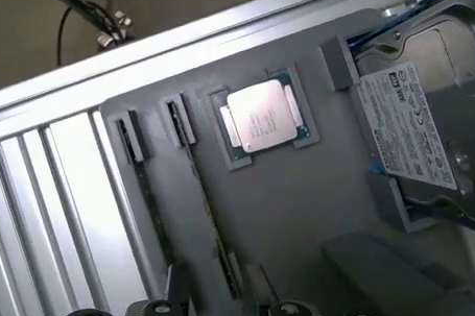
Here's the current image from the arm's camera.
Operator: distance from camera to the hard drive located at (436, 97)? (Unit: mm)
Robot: ~173 millimeters
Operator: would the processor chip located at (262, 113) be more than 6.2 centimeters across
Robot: nope
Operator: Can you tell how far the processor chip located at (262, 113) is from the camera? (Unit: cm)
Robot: ~27.0 centimeters
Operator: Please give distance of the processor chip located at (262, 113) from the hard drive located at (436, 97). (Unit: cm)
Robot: ~11.3 centimeters
